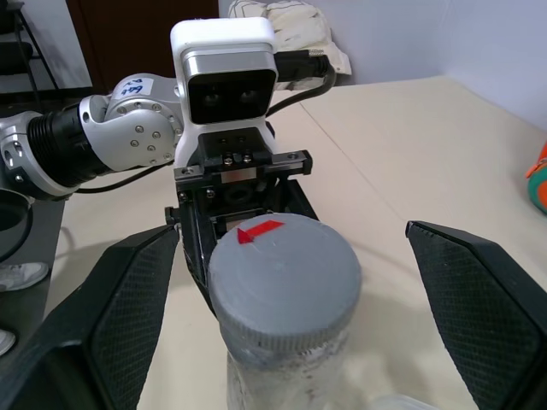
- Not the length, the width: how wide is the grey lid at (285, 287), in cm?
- Something like 4.4 centimeters.
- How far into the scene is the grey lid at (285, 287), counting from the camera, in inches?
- Its depth is about 3.7 inches.
